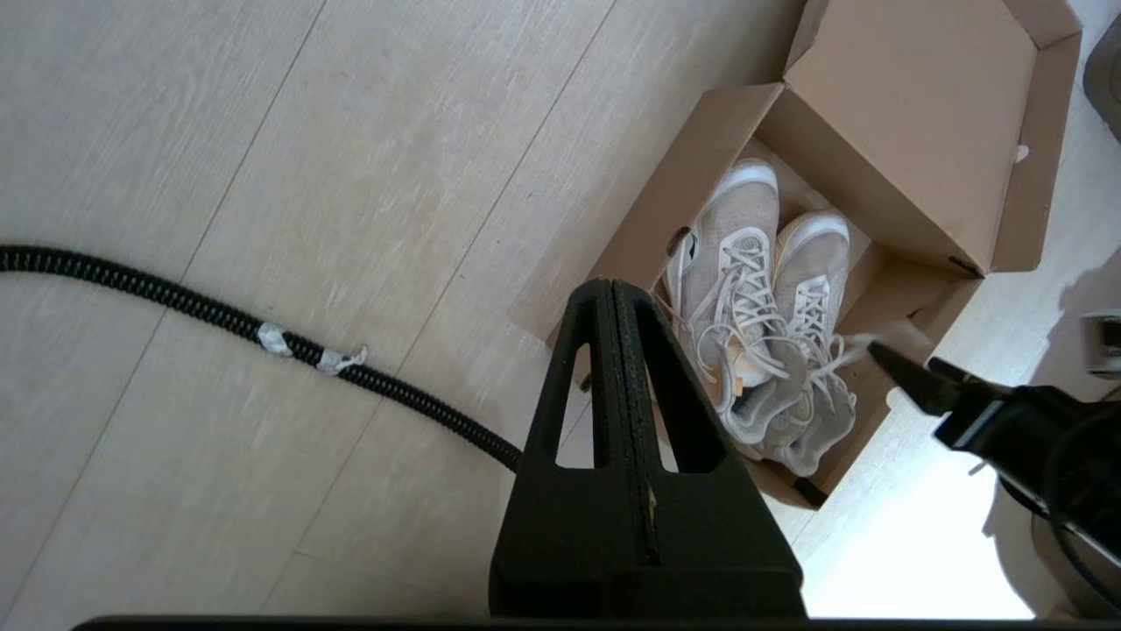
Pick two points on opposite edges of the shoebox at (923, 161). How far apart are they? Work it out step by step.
Physical span ~ 38.6 cm
Endpoints: (689, 116), (1053, 186)
Apparent span = sqrt((1053 - 689)**2 + (186 - 116)**2) = 371 px
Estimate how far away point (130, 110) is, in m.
0.455
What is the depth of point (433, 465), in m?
0.615
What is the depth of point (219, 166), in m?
0.483
